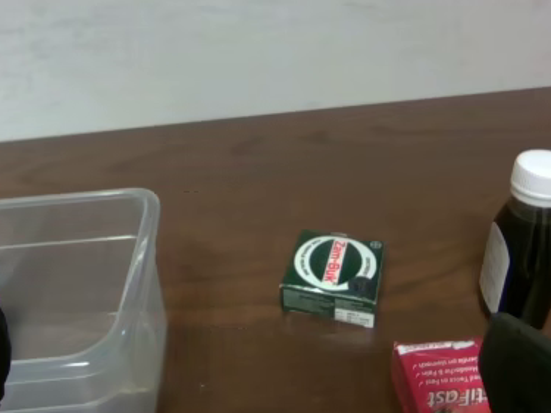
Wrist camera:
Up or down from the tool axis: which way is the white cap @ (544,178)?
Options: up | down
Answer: down
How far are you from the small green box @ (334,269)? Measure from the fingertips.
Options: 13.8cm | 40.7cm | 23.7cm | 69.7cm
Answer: 23.7cm
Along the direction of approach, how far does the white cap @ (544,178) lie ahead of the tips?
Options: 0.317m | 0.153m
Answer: 0.153m
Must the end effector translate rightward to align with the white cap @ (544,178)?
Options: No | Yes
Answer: Yes
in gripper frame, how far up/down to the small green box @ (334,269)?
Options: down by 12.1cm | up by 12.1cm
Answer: down by 12.1cm
